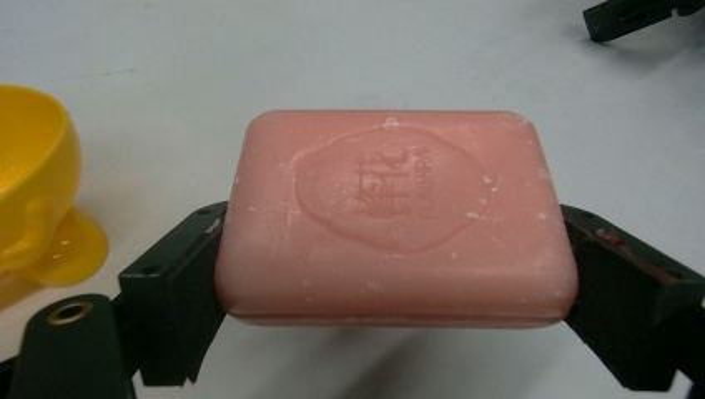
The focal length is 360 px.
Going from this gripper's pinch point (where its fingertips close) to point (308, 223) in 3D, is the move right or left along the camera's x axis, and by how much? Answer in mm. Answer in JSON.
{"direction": "left", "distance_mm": 19}

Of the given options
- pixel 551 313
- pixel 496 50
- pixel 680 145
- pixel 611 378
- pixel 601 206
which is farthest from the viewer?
pixel 496 50

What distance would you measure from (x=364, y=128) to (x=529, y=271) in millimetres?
47

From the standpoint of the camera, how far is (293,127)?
3.44 inches

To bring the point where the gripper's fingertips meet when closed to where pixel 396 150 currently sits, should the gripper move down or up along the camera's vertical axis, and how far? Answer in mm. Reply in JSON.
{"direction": "up", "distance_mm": 19}

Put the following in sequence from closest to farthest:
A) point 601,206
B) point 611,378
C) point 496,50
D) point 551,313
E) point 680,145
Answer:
point 551,313
point 611,378
point 601,206
point 680,145
point 496,50

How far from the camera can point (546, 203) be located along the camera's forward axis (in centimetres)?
7.7

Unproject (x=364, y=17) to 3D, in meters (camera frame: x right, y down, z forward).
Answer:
(0.008, -0.125, 0.246)

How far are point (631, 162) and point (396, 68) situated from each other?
135 millimetres

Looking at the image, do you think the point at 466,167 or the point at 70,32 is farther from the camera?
the point at 70,32

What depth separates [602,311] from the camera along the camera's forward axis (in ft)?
0.23

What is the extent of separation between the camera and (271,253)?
72 mm

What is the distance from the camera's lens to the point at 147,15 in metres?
0.24

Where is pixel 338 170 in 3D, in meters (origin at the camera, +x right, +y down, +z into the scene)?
(-0.003, -0.007, 0.081)

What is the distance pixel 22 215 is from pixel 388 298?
0.11m

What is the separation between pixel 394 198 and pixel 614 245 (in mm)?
44

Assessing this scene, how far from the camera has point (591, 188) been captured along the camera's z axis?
174 mm

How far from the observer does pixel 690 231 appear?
16.2 cm

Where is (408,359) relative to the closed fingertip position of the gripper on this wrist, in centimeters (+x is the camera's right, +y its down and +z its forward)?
(1.1, 5.2, 1.9)

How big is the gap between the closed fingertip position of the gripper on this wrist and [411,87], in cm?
12.4

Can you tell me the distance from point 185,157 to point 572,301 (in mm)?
173

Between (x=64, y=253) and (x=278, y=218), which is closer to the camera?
(x=278, y=218)

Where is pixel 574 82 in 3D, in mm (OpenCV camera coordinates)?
(133, -70, 214)

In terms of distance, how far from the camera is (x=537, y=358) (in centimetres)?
13.3

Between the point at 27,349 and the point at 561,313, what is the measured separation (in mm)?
92

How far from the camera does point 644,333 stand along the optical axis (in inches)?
2.50
